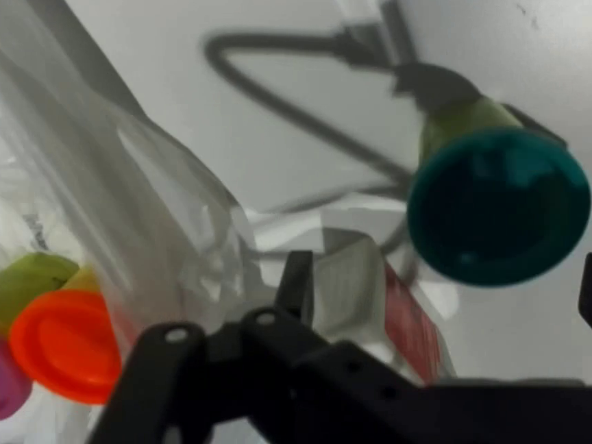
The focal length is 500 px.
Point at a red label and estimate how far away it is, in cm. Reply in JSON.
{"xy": [411, 329], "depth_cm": 19.8}
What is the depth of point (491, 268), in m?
0.148
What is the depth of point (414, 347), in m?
0.193
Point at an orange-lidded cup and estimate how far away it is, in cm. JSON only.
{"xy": [61, 338], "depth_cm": 18.3}
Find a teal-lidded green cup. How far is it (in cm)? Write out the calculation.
Location: (499, 201)
Opposite edges: (414, 178), (589, 213)
Span in the image = √((589 - 414)² + (213 - 178)²) = 178 px
Actual span ≈ 4.9 cm
Distance = focal length · actual span / span in the image = 500 · 4.9 / 178 = 13.8 cm
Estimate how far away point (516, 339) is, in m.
0.238
